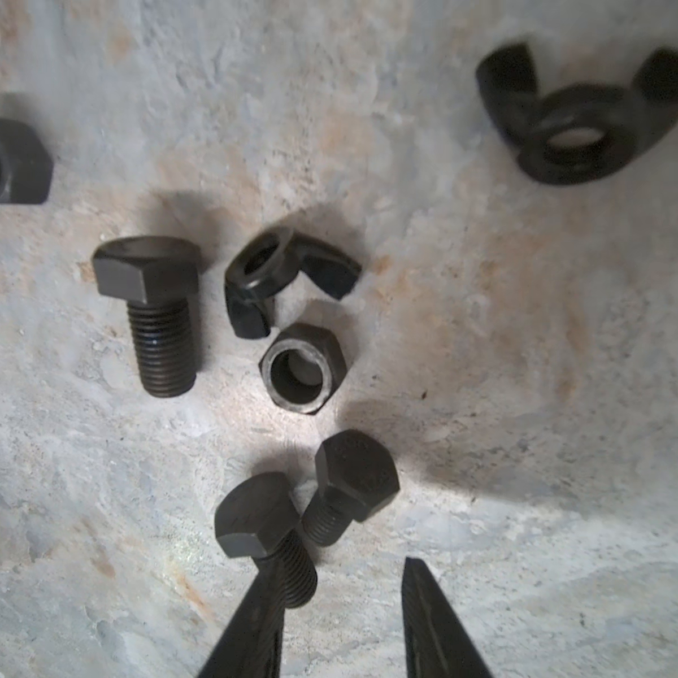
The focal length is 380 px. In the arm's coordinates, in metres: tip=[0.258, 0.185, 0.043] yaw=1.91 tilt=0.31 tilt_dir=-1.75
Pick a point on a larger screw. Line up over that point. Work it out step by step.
Larger screw: at (254, 514)
Where the gripper would land: (356, 529)
Error right in the picture ≈ -0.028 m
Error up in the picture ≈ 0.005 m
Picture right, in the arm's axes = (cos(yaw), sin(yaw)) = (cos(1.91), sin(1.91)) = (-0.333, 0.943)
Picture up, in the arm's axes = (-sin(yaw), cos(yaw)) = (-0.943, -0.333)
Move = error right × picture right + error up × picture up = -0.028 × (-0.333, 0.943) + 0.005 × (-0.943, -0.333) = (0.005, -0.028) m
Goal = tip + move = (0.258, 0.185) + (0.005, -0.028) = (0.263, 0.157) m
Distance to move = √(0.005² + (-0.028)²) = 0.028 m
Lined up before moving (within 0.02 m)? 0.028 ≥ 0.02, so no
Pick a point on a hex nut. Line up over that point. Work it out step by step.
Hex nut: at (299, 377)
Where the gripper would land: (356, 529)
Error right in the picture ≈ -0.018 m
Error up in the picture ≈ 0.040 m
Picture right, in the arm's axes = (cos(yaw), sin(yaw)) = (cos(1.91), sin(1.91)) = (-0.333, 0.943)
Picture up, in the arm's axes = (-sin(yaw), cos(yaw)) = (-0.943, -0.333)
Move = error right × picture right + error up × picture up = -0.018 × (-0.333, 0.943) + 0.040 × (-0.943, -0.333) = (-0.032, -0.030) m
Goal = tip + move = (0.258, 0.185) + (-0.032, -0.030) = (0.226, 0.155) m
Distance to move = √((-0.032)² + (-0.030)²) = 0.044 m
Lined up before moving (within 0.02 m)? 0.044 ≥ 0.02, so no
